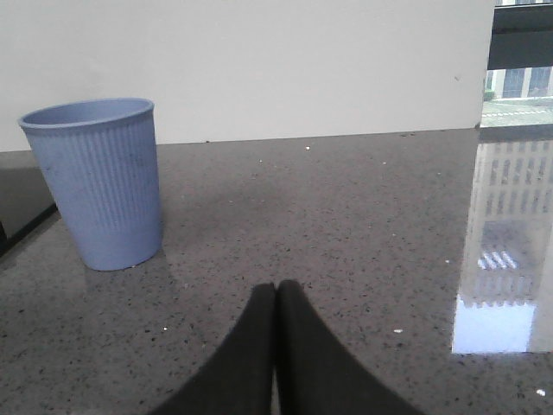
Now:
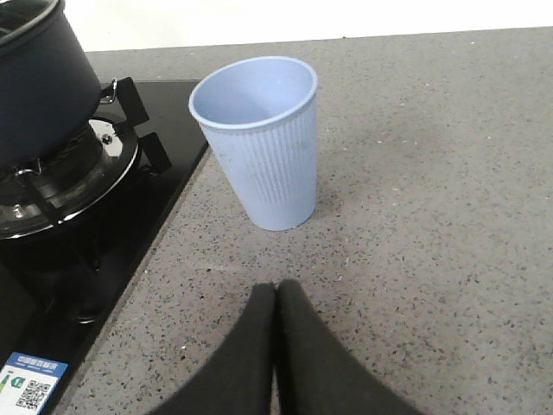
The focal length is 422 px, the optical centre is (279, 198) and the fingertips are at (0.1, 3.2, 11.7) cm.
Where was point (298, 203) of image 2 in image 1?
[136, 233]
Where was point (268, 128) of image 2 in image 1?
[96, 129]
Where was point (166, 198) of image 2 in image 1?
out of view
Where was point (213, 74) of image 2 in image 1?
[49, 106]
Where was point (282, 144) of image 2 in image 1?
[113, 153]
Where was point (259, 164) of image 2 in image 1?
[88, 175]
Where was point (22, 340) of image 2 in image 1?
out of view
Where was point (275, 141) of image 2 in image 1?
[105, 147]
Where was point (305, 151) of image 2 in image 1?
[141, 169]
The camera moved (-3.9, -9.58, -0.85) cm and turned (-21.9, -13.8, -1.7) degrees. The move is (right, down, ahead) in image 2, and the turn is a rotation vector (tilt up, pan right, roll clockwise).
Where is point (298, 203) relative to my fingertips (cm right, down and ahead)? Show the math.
In image 1: (136, 233)
Lens distortion: small
Corrected for the turn = (136, 233) rotated by (21.9, 13.8, 1.7) degrees = (242, 67)
Shift in y = 67 - 203 = -136 px
Pixels from centre = 67 - 198 = -131 px
Depth = (focal length * move down - pixels from centre * move ahead) / shift = (422 * (-9.58) - (-131) * (-0.85)) / (-136) = (-4042.76 - 111.35) / (-136) = -4154.11 / (-136) = 30.5 cm
Right of the camera = (x - centre x) * depth / focal length = (298 - 279) * 30.5 / 422 = 1.4 cm
Down from the camera = (y - centre y) * depth / focal length = (203 - 198) * 30.5 / 422 = 0.4 cm
From the fingertips = (right, down, depth) - fingertips = (1.4, 0.4, 30.5) - (0.1, 3.2, 11.7) = (1.3, -2.8, 18.8) cm
Would the fingertips close on that exact spot? no
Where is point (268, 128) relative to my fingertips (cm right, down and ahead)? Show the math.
In image 1: (96, 129)
Lens distortion: small
Corrected for the turn = (96, 129) rotated by (21.9, 13.8, 1.7) degrees = (195, -49)
Shift in y = -49 - 128 = -177 px
Pixels from centre = -49 - 198 = -247 px
Depth = (focal length * move down - pixels from centre * move ahead) / shift = (422 * (-9.58) - (-247) * (-0.85)) / (-177) = (-4042.76 - 209.95) / (-177) = -4252.71 / (-177) = 24.0 cm
Right of the camera = (x - centre x) * depth / focal length = (268 - 279) * 24.0 / 422 = -0.6 cm
Down from the camera = (y - centre y) * depth / focal length = (128 - 198) * 24.0 / 422 = -4.0 cm
From the fingertips = (right, down, depth) - fingertips = (-0.6, -4.0, 24.0) - (0.1, 3.2, 11.7) = (-0.7, -7.2, 12.3) cm
Would the fingertips close on that exact spot? no
